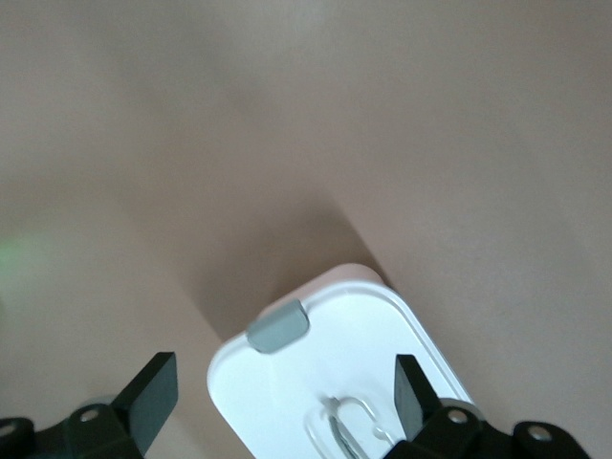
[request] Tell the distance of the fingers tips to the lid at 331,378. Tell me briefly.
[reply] Roughly 23 cm.
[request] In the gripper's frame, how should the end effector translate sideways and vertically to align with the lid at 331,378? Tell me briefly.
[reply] Move 3 cm right and 10 cm down.
